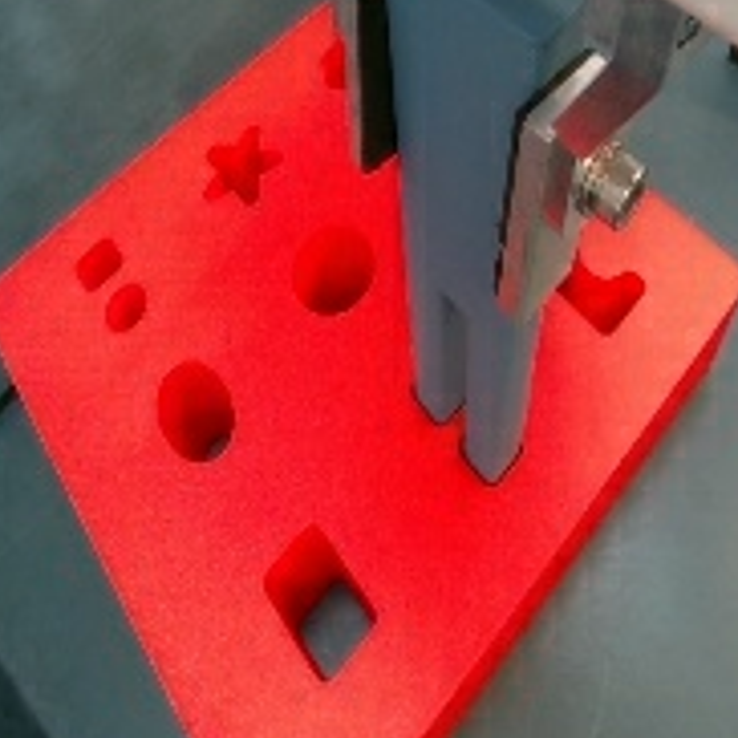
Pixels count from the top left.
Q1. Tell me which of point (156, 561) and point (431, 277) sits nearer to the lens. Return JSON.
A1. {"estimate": "point (431, 277)"}

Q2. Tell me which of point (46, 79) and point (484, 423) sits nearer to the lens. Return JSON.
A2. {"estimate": "point (484, 423)"}

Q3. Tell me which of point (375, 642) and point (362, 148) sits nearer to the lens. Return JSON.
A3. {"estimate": "point (362, 148)"}

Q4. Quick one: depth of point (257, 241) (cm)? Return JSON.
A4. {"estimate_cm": 28}

